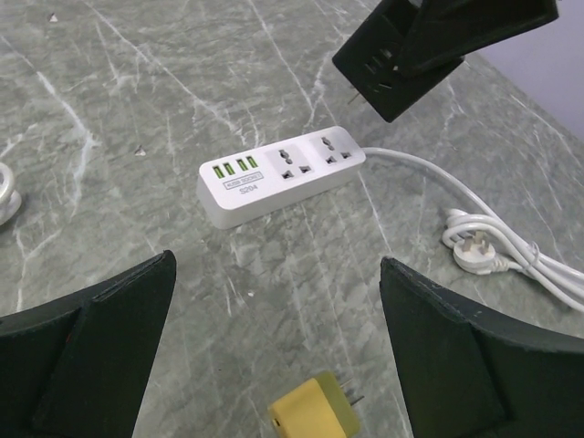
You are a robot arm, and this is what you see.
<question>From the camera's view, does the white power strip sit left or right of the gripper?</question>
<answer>Left.</answer>
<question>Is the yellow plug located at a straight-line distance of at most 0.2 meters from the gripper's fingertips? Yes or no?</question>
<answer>Yes.</answer>
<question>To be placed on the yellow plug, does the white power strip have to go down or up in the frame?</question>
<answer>Down.</answer>
